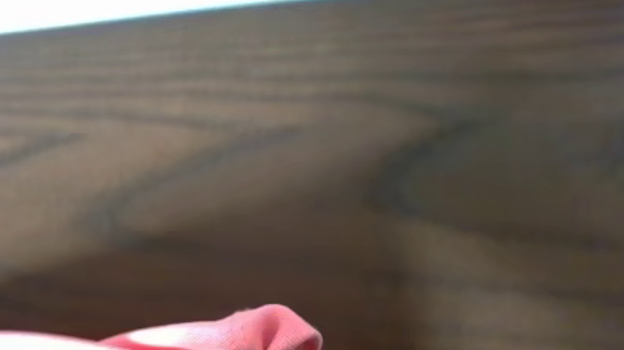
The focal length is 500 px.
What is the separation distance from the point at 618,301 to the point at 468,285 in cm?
5.1

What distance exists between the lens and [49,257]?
22.5cm

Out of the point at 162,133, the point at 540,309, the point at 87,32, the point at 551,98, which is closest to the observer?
the point at 540,309

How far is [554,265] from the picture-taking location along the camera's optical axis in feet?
0.632

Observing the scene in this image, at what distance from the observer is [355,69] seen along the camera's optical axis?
22.6 cm

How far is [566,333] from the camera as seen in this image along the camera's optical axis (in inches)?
7.30

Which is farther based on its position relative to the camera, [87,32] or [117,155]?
[87,32]

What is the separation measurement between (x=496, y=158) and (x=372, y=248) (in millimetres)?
61

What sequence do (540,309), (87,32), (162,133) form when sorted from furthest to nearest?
1. (87,32)
2. (162,133)
3. (540,309)

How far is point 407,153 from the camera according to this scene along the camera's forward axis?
0.212m

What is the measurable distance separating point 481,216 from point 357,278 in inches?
2.13

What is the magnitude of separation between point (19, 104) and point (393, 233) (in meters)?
0.203

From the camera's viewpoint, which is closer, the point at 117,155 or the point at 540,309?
the point at 540,309

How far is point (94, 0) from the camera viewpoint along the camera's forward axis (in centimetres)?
24.0

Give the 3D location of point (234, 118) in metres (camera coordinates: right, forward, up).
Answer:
(-0.036, 0.229, 0.026)

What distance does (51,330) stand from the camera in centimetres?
21.5

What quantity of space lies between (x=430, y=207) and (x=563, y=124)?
6.0 cm

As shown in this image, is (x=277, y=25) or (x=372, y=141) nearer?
(x=372, y=141)

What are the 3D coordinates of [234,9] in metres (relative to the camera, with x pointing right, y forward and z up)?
(-0.038, 0.244, 0.080)

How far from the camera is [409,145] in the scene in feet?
0.699

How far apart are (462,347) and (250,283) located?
0.285ft

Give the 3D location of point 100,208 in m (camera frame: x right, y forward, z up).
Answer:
(-0.101, 0.227, -0.016)

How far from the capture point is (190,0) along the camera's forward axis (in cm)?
24.1
